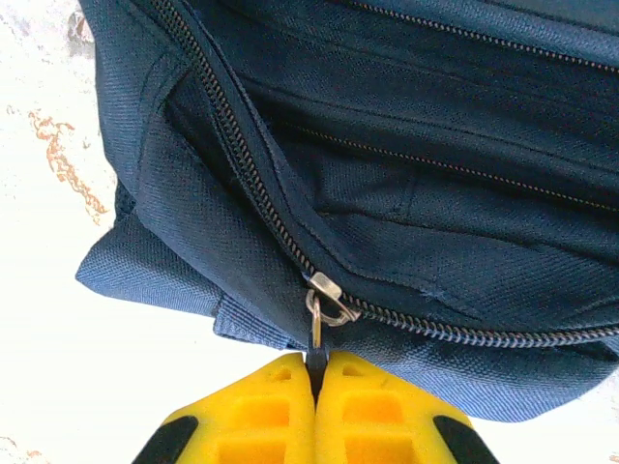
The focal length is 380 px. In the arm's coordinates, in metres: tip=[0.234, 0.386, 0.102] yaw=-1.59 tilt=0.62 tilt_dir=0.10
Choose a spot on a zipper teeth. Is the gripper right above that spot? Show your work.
Zipper teeth: pixel (413, 324)
Going straight down, the gripper lands at: (330, 339)
Gap right in the image: about 0.025 m
Gap up in the image: about 0.012 m
Image right, in the arm's axes = (cos(yaw), sin(yaw)) = (cos(-1.59), sin(-1.59)) = (-0.019, -1.000)
Image up, in the arm's axes = (-sin(yaw), cos(yaw)) = (1.000, -0.019)
Move = gap right * image right + gap up * image up = 0.025 * (-0.019, -1.000) + 0.012 * (1.000, -0.019) = (0.012, -0.025) m
Target = tip + move = (0.234, 0.386) + (0.012, -0.025) = (0.246, 0.361) m
Length of the move = sqrt(0.012^2 + (-0.025)^2) = 0.028 m
Lined up (within 0.02 m)? 0.028 >= 0.02, so no
